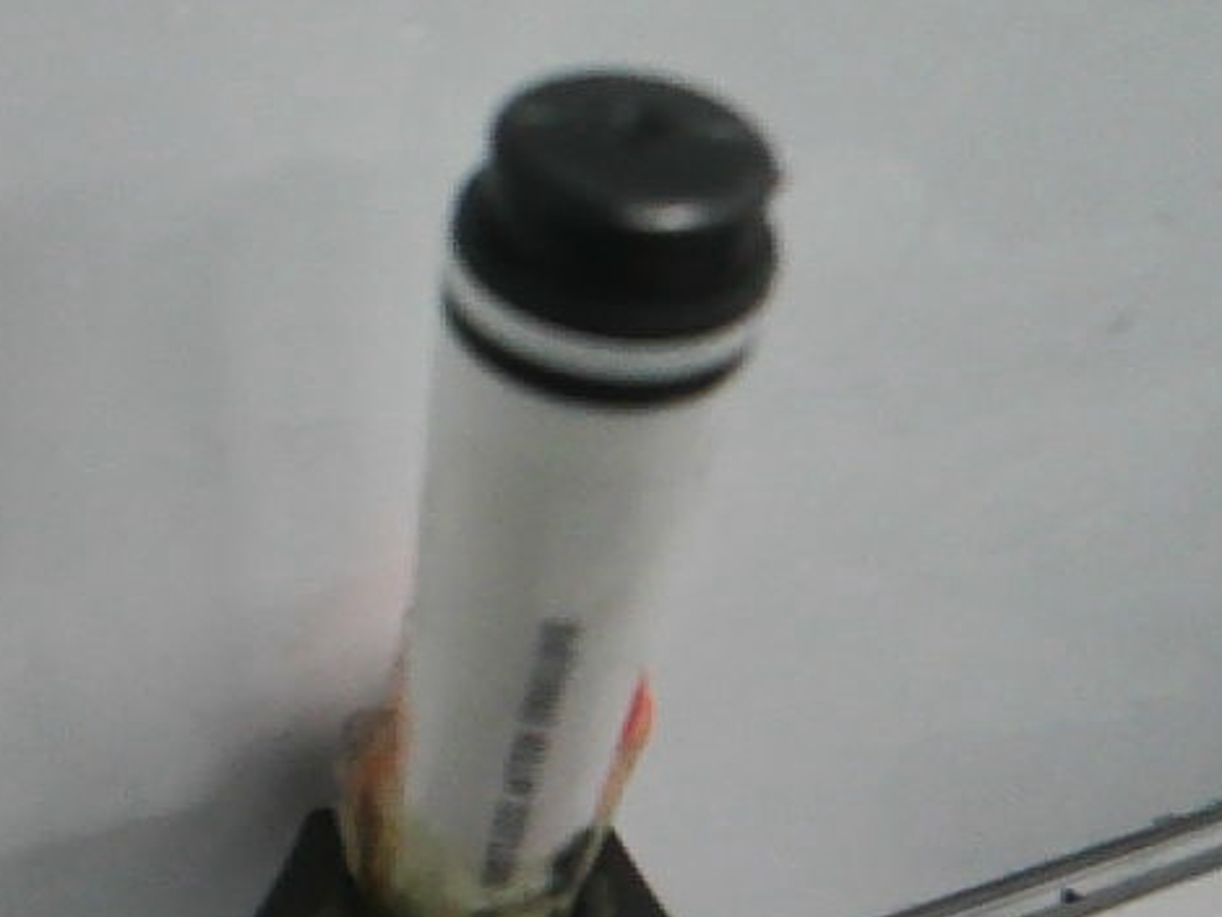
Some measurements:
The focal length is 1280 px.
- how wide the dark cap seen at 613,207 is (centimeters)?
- Just about 1.3 centimeters.
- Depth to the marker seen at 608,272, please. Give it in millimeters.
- It's 52 millimeters away.
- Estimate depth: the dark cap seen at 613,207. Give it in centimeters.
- About 5.2 centimeters from the camera.
